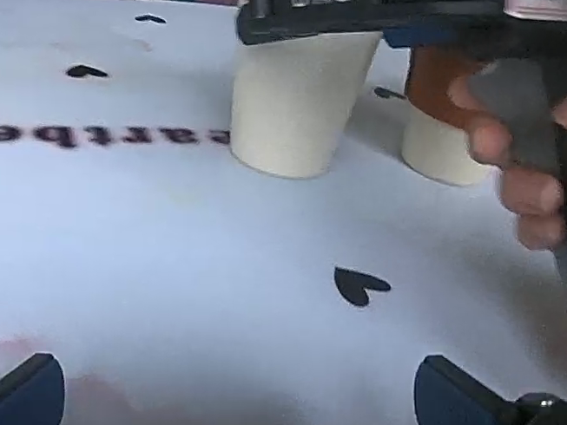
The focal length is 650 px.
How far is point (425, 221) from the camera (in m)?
0.302
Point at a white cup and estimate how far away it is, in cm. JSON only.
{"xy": [295, 92], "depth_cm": 28.8}
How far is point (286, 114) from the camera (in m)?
0.295
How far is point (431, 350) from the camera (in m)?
0.217
